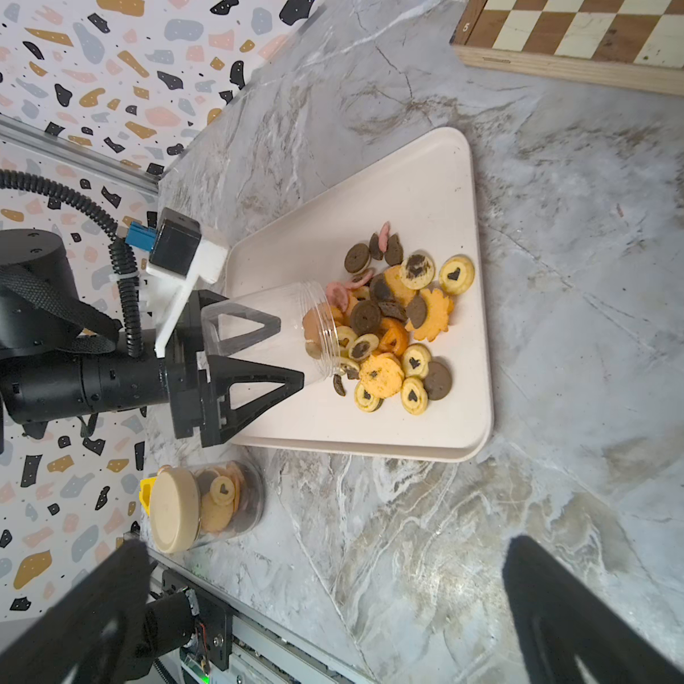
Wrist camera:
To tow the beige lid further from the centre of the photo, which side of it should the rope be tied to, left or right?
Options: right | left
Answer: left
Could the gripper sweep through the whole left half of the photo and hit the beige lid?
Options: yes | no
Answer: yes
